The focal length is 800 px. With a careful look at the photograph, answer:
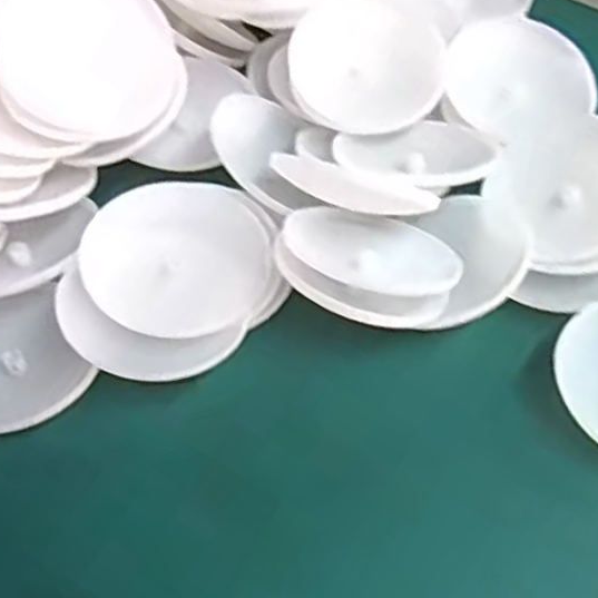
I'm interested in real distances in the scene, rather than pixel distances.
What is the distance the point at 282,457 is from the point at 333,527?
58mm

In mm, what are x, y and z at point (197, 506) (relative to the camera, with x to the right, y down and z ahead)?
(-66, 134, 511)

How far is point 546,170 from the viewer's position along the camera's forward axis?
1.827 feet

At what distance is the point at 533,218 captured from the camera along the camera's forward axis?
21.55 inches

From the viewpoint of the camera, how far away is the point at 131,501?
0.49 m

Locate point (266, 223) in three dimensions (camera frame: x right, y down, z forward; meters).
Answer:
(-0.021, -0.048, 0.514)

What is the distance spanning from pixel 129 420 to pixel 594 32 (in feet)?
1.62

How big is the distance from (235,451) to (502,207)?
0.25 meters

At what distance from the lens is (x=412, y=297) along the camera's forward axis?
0.50m

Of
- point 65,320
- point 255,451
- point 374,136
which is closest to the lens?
point 65,320

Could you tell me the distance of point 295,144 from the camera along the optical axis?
568 millimetres

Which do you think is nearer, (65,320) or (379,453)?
(65,320)

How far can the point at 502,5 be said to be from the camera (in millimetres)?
666

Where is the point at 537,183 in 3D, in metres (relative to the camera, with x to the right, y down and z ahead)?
(0.165, -0.080, 0.557)

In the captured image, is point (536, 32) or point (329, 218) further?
point (536, 32)

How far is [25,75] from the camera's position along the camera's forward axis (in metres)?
0.52

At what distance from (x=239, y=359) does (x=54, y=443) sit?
0.12 metres

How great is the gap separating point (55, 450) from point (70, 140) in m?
0.20

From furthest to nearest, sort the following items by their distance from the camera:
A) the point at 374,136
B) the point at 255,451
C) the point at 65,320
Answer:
the point at 374,136 → the point at 255,451 → the point at 65,320

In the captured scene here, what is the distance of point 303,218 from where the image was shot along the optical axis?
51.4 centimetres

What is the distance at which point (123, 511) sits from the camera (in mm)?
491
